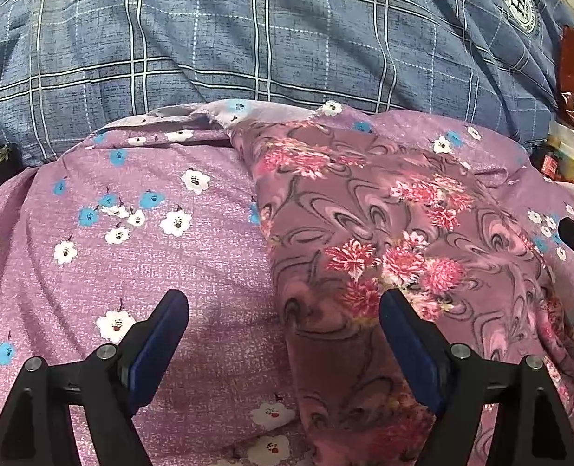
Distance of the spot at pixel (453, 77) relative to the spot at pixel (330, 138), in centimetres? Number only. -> 24.4
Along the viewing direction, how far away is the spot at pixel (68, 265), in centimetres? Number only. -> 16.1
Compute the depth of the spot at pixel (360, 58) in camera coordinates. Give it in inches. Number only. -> 10.8
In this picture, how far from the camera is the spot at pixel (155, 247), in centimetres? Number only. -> 18.4
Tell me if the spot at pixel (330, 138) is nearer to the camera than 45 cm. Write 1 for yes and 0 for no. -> 1
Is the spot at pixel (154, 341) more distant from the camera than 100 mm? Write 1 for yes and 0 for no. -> 0
